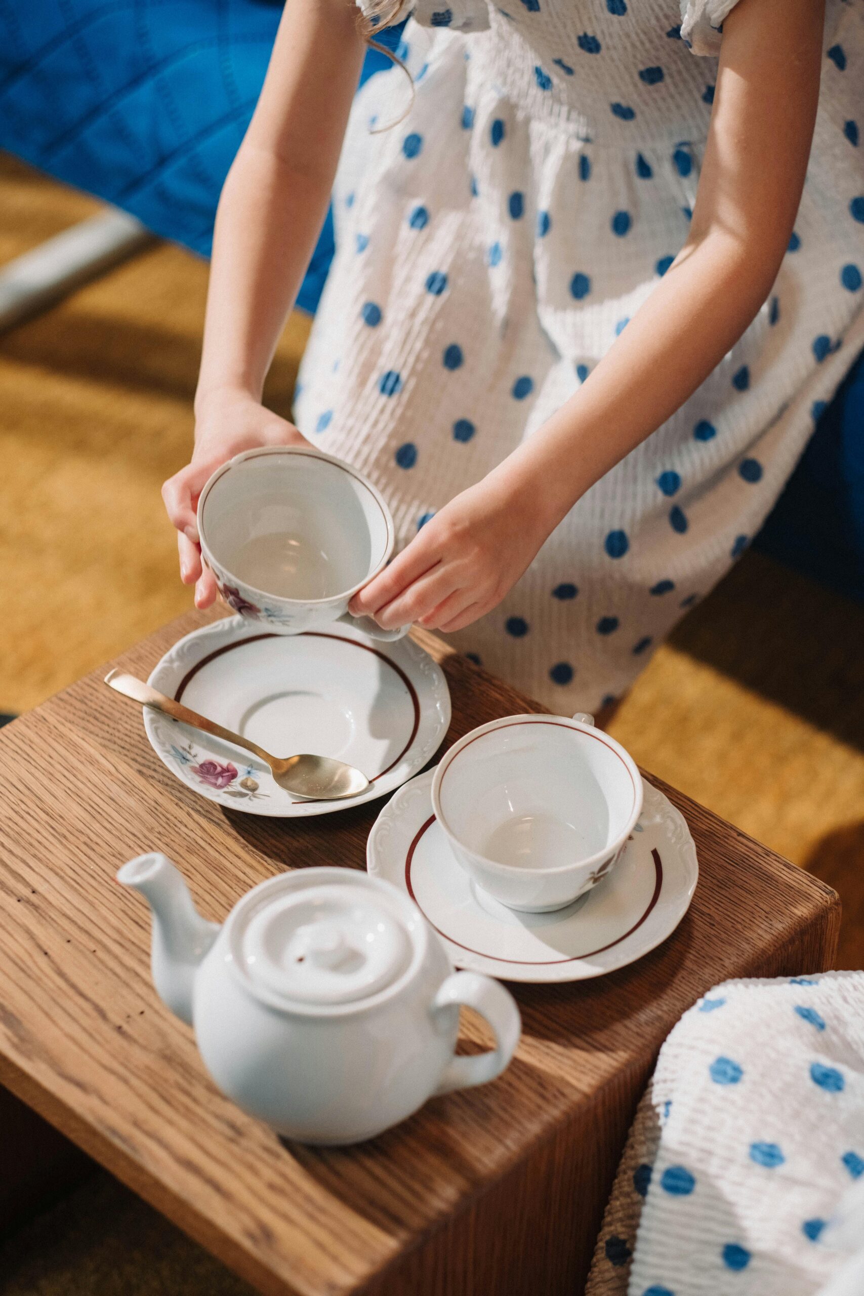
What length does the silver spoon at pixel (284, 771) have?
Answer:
14.1 cm
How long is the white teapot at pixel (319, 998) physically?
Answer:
17.1 cm
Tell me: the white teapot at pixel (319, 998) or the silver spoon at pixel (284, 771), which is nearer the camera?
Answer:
The white teapot
